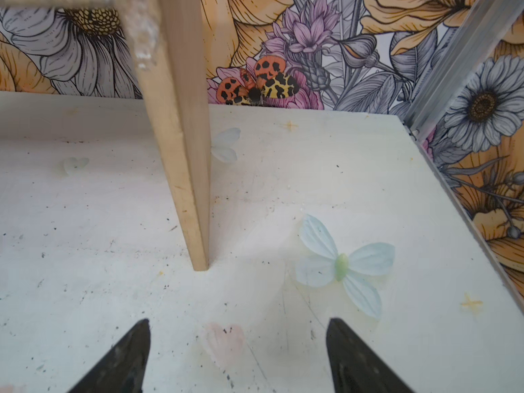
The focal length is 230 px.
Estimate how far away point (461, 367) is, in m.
0.19
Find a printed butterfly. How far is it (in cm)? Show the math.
Position in the image: (271, 84)
Edges: (217, 93), (286, 74)
Span in pixels = sqrt((286 - 217)**2 + (93 - 74)**2) = 72 px
Actual span ~ 13.3 cm
Depth = focal length * actual span / span in pixels = 230 * 13.3 / 72 = 42.5 cm
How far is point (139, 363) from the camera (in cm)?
8.2
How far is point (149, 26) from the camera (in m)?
0.08
